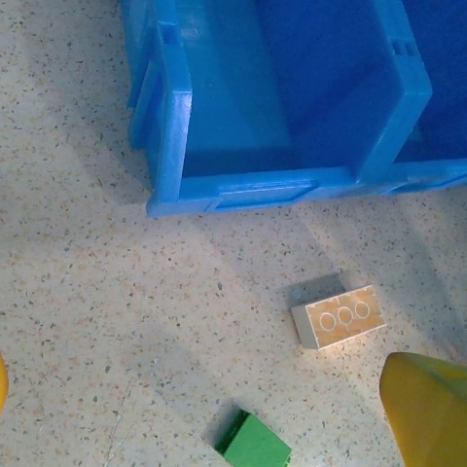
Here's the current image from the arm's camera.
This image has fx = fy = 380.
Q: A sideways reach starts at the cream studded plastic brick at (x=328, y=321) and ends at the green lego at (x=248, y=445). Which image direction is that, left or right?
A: left
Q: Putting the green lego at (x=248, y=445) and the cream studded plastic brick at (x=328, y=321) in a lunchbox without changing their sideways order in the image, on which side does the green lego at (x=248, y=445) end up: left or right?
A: left
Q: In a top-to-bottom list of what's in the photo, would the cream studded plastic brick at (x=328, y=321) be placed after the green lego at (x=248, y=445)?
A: no
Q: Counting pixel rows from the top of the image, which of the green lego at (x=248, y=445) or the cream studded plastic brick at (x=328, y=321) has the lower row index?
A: the cream studded plastic brick
